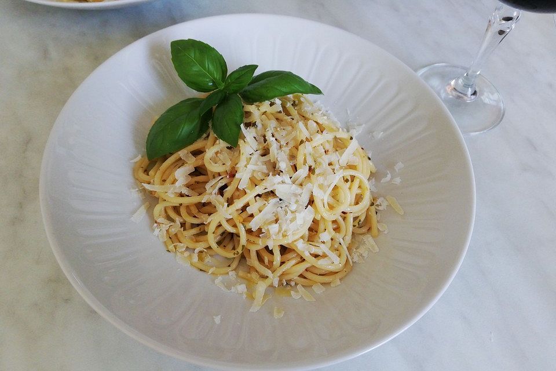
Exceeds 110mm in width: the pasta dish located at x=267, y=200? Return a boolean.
True
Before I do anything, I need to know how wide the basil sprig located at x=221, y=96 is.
roughly 93mm
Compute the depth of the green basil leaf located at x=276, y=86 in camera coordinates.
I'd estimate 376mm.
